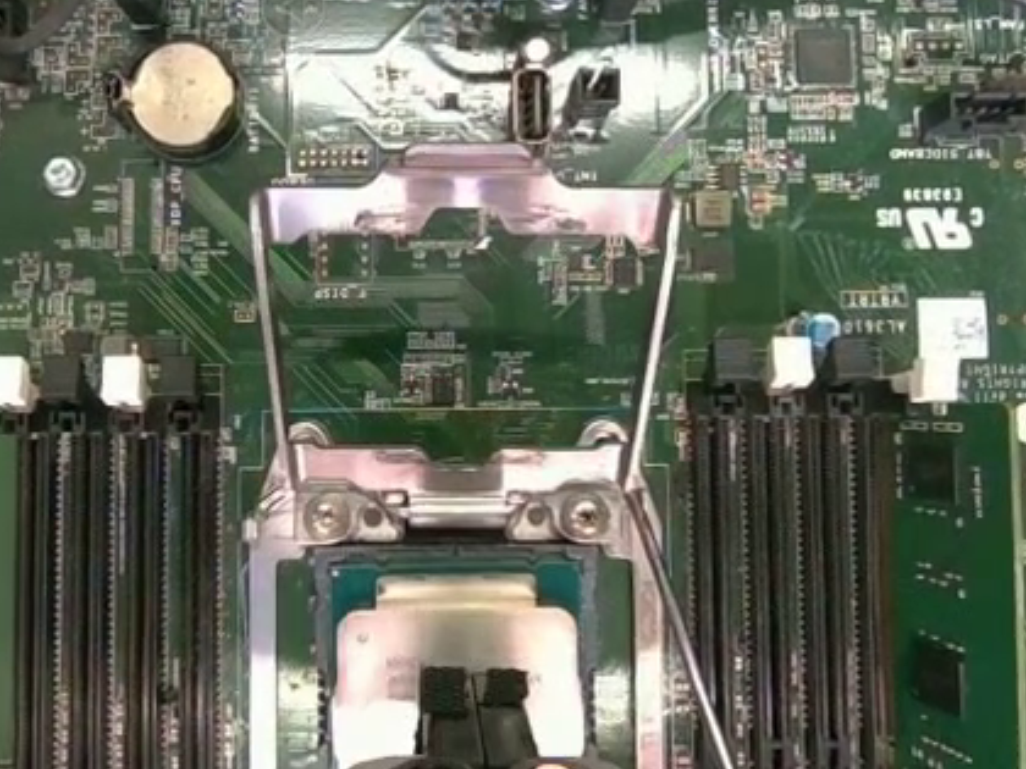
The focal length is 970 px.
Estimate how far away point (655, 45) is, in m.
0.186
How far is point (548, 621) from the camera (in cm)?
16.7
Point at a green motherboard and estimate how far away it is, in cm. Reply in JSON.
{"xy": [841, 252], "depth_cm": 18.3}
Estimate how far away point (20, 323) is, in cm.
18.4
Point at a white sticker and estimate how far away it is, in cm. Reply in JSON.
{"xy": [953, 323], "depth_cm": 18.1}
